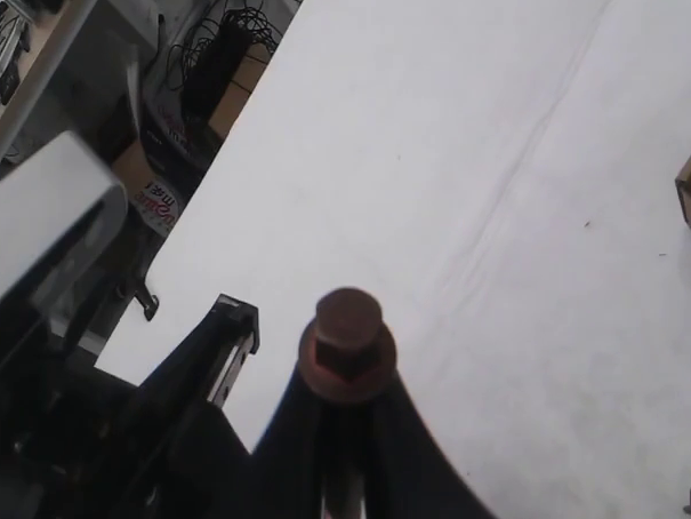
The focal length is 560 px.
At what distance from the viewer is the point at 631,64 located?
1.294ft

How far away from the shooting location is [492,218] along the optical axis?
412 mm

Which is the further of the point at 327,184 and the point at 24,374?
the point at 327,184

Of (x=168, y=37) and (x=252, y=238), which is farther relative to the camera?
(x=168, y=37)

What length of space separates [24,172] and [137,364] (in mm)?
475

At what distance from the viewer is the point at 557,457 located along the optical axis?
0.33 metres

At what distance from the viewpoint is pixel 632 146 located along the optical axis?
1.224 feet

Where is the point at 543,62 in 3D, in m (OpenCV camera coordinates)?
(0.153, -0.152, 0.437)

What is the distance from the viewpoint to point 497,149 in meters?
0.43

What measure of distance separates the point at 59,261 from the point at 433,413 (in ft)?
0.94

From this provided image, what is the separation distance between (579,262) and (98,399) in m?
0.30

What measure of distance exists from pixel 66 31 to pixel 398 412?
1.43 m

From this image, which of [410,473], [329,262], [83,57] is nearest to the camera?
[410,473]

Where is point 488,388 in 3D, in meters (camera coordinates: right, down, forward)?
(0.090, 0.081, 0.368)

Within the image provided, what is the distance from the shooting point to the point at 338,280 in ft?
1.56

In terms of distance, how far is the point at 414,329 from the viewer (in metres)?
0.41

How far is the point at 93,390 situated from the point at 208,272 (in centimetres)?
40.7

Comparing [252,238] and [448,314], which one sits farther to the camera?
[252,238]

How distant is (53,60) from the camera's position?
126.0 cm

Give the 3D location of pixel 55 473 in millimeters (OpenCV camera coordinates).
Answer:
(-78, 57, 158)

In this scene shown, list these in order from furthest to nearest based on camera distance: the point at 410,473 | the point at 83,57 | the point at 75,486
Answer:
the point at 83,57
the point at 75,486
the point at 410,473

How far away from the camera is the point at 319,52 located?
59.8 centimetres

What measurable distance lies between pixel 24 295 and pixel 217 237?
17.65 inches
